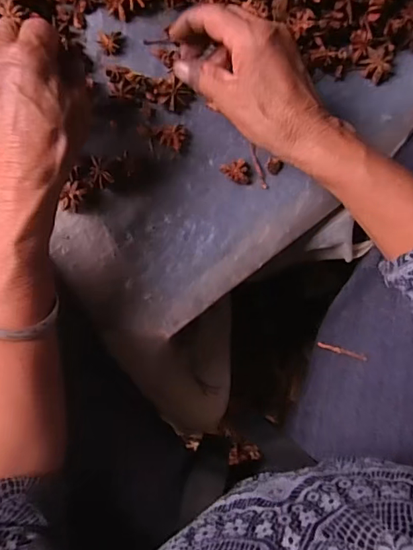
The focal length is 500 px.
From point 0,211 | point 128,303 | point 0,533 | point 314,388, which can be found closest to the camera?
point 0,533

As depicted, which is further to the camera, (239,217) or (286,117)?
(239,217)

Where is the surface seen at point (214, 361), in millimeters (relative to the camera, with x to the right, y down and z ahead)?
(8, 92, 536)

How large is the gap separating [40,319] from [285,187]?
0.23m

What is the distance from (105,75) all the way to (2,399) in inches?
10.47

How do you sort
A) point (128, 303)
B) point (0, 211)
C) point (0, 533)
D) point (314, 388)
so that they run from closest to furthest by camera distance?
point (0, 533), point (0, 211), point (128, 303), point (314, 388)

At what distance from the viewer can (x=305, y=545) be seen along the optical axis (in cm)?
26.3

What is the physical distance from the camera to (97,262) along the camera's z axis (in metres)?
0.40

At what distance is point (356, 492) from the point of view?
29.5cm

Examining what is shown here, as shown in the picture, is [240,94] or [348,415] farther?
[348,415]

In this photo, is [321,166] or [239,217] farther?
[239,217]

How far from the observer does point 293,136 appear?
326mm

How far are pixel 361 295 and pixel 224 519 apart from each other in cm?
22.2

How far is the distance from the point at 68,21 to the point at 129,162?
0.427 ft

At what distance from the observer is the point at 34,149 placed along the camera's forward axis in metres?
0.30

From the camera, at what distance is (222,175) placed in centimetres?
41.9

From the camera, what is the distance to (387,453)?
0.41m

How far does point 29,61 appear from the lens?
0.950ft

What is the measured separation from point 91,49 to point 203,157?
13.0cm

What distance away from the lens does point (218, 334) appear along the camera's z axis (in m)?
0.54

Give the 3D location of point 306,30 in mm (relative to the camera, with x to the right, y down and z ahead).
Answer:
(82, -201, 409)

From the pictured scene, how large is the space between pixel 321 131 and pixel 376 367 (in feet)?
0.67

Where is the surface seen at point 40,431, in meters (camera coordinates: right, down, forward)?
(-0.105, 0.099, 0.314)
